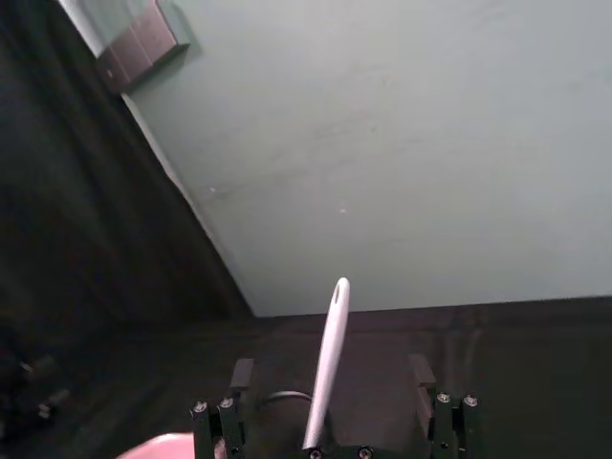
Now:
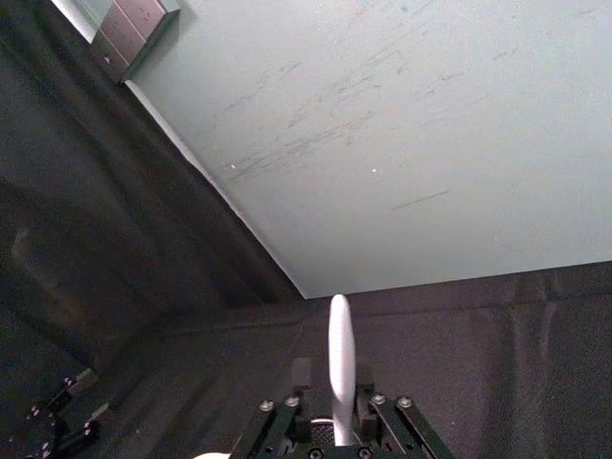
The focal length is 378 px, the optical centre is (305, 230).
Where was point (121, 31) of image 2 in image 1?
[131, 51]
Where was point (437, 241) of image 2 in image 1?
[390, 282]
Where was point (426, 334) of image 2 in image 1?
[373, 349]
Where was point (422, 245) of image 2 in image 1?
[376, 284]
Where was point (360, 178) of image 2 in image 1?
[328, 216]
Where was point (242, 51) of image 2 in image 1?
[240, 88]
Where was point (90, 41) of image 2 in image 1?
[96, 54]
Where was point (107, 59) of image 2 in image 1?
[110, 73]
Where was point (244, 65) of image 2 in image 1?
[239, 101]
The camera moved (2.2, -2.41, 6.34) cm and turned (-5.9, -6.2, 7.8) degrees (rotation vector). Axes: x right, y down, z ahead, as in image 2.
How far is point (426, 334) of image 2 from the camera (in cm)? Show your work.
In image 1: (373, 349)
Lens distortion: small
Without the rotation = (373, 349) rotated by (5.9, 6.2, -7.8) degrees = (427, 297)
Shift in y = 297 - 334 = -37 px
Pixels from centre = 297 - 230 = 67 px
Depth = (focal length · move down - pixels from centre · move ahead) / shift = (378 · (-2.41) - 67 · 6.34) / (-37) = (-910.98 - 424.78) / (-37) = -1335.76 / (-37) = 36.1 cm
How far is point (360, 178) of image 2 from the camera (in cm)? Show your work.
In image 1: (328, 216)
Lens distortion: small
Without the rotation = (328, 216) rotated by (5.9, 6.2, -7.8) degrees = (365, 171)
Shift in y = 171 - 178 = -7 px, too small to triangulate
Depth by eye ≈ 76.7 cm
